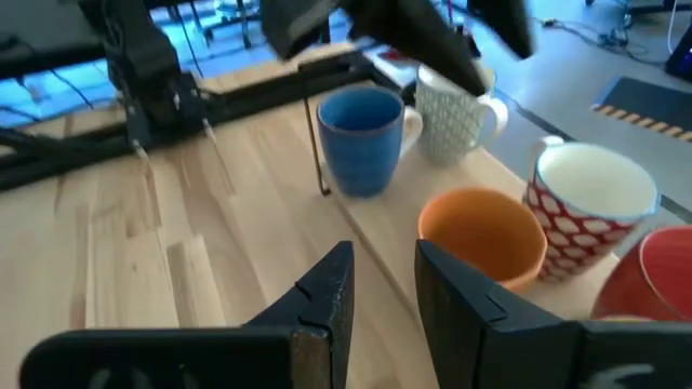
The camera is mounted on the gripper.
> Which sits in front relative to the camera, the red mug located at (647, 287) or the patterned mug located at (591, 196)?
The red mug
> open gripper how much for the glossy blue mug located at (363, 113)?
Approximately 9.6 cm
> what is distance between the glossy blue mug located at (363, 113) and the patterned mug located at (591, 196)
Approximately 22.5 cm
